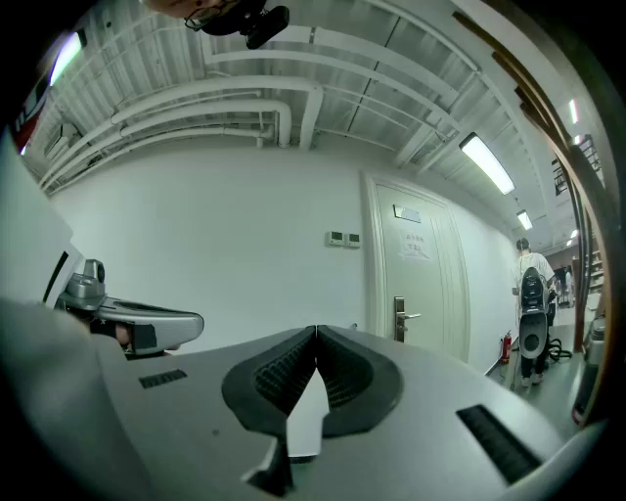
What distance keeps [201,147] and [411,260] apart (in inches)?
72.82

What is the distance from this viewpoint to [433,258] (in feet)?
3.398

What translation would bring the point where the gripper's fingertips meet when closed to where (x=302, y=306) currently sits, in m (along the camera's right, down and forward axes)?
(-0.057, 0.237, 0.633)

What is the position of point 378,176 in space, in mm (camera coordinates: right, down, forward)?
(530, -628, 1115)

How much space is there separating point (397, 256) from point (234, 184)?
3.938ft

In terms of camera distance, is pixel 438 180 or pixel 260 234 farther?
pixel 438 180

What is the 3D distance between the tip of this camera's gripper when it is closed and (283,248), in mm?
719

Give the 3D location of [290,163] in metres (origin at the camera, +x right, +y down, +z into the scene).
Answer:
(-0.182, -0.631, 0.972)

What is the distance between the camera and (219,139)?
91.6 cm

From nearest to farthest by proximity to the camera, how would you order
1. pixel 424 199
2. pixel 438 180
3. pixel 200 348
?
pixel 200 348 < pixel 424 199 < pixel 438 180

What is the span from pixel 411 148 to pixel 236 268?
1.639 m

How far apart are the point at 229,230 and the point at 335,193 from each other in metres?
0.716

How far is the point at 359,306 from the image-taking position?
2.641 ft

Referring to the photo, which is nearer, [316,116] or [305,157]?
[316,116]

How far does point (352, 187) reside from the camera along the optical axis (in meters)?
1.028

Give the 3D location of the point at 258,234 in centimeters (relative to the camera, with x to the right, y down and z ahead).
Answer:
(-31.4, -9.3, 79.2)

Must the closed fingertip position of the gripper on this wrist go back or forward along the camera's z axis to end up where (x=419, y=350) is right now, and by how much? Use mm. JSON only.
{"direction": "back", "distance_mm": 48}

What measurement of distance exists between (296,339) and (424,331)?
1222 millimetres

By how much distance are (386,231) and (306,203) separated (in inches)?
23.42

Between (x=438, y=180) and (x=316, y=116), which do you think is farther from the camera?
(x=438, y=180)

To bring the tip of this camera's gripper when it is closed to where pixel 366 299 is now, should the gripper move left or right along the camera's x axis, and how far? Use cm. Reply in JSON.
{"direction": "right", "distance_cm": 30.9}

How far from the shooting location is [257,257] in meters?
0.757

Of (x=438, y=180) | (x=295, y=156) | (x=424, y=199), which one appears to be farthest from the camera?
(x=438, y=180)

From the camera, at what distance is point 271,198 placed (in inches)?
34.14

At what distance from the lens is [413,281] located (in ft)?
3.062

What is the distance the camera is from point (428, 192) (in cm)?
124.2

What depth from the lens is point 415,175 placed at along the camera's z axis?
1.286 m
